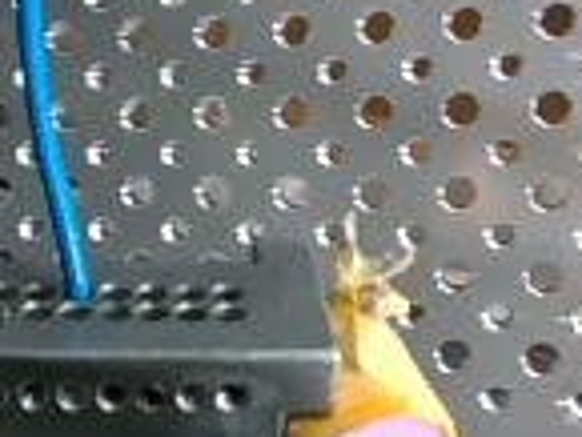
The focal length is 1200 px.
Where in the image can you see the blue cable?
(38, 18)

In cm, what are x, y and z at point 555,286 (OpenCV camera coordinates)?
(6.6, 1.7, 31.7)

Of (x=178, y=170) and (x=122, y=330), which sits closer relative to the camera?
(x=122, y=330)

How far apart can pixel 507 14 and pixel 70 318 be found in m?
0.215

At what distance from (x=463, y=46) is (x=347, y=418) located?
0.207 metres

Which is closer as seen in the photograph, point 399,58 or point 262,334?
point 262,334

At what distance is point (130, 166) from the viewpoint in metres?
0.332

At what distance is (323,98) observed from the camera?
320 mm

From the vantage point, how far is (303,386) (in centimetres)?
11.5

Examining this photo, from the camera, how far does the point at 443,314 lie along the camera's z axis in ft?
1.056

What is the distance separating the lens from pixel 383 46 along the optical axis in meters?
0.315

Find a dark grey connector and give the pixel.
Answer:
[106, 302]

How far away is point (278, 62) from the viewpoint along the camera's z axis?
0.319 metres

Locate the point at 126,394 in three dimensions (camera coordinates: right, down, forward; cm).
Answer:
(-1.6, 1.7, 11.4)

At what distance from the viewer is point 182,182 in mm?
330

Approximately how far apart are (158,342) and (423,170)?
0.211 metres

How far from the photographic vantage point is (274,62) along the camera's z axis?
320mm
